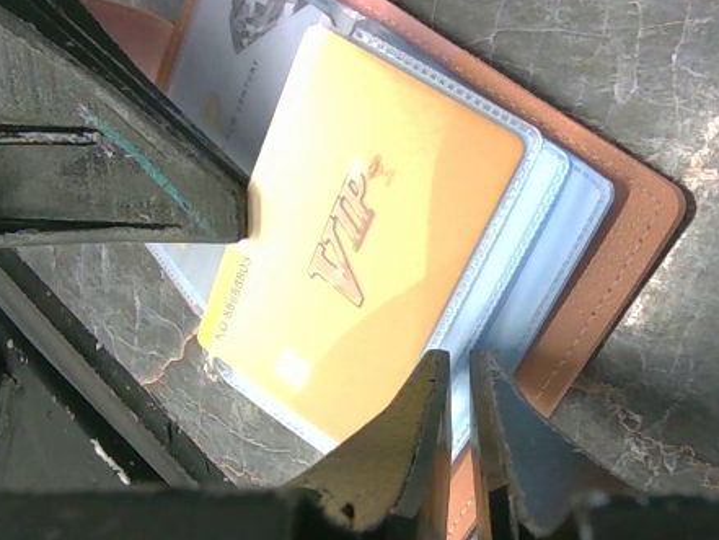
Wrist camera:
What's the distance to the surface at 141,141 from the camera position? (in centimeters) 16.3 cm
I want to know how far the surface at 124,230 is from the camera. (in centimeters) 17.0 cm
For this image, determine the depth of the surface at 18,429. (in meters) 0.317 m
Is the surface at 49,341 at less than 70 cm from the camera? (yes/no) yes
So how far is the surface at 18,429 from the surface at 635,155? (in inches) 11.2 in
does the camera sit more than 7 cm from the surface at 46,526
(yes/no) no
